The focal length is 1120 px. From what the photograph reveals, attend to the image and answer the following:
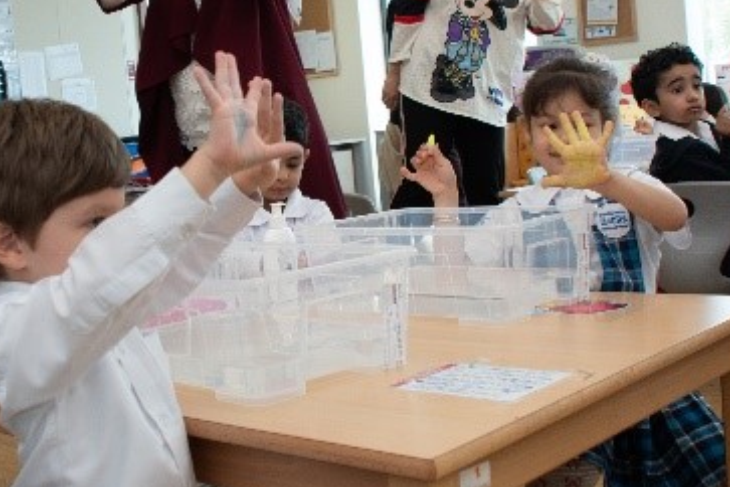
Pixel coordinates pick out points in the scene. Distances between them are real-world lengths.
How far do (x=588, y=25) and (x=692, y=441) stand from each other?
5.78 metres

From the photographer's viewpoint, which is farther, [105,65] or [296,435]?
[105,65]

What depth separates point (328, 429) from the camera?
3.77 feet

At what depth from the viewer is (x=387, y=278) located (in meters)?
1.48

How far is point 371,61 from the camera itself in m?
8.56

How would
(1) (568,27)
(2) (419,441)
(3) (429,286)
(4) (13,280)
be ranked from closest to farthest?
(2) (419,441)
(4) (13,280)
(3) (429,286)
(1) (568,27)

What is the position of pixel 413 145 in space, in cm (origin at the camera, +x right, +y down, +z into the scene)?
(15, -31, 362)

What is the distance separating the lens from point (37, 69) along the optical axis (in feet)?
22.9

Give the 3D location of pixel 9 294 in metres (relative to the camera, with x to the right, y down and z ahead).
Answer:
(-0.40, 0.06, 1.22)

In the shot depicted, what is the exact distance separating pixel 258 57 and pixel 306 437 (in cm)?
166

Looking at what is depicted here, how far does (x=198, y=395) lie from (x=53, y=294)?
13.2 inches

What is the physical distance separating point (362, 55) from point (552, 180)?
6839 millimetres

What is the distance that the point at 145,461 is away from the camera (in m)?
1.23

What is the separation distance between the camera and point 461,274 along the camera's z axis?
1.74 meters

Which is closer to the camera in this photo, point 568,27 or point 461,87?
point 461,87

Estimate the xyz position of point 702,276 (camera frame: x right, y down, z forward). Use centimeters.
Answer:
(99, 10, 337)

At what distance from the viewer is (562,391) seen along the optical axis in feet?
4.06

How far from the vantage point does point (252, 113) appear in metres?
1.13

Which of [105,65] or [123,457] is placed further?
[105,65]

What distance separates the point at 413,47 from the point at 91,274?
263 cm

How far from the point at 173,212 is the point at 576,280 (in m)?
0.88

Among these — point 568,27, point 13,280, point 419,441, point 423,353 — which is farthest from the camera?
point 568,27

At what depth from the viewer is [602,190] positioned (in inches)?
75.3
